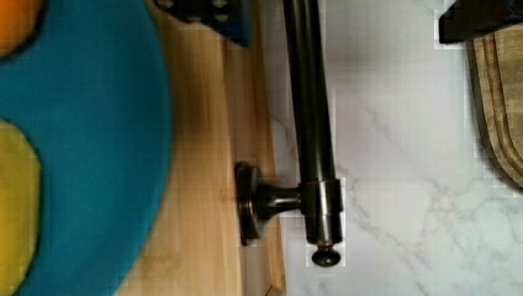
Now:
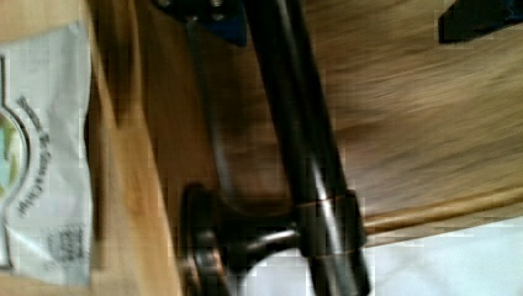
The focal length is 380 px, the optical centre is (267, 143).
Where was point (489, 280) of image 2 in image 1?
out of view
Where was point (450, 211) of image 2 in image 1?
out of view
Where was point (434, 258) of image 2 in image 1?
out of view
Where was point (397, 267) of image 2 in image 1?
out of view
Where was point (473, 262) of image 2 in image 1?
out of view
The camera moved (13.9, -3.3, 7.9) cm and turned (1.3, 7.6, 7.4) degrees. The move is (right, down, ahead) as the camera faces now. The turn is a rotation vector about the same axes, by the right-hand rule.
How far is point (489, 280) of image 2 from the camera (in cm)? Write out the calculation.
In image 1: out of view, so can't triangulate
Depth by eye ≈ 21.3 cm
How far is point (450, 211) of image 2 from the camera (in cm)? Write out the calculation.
In image 1: out of view, so can't triangulate
Depth by eye ≈ 20.3 cm
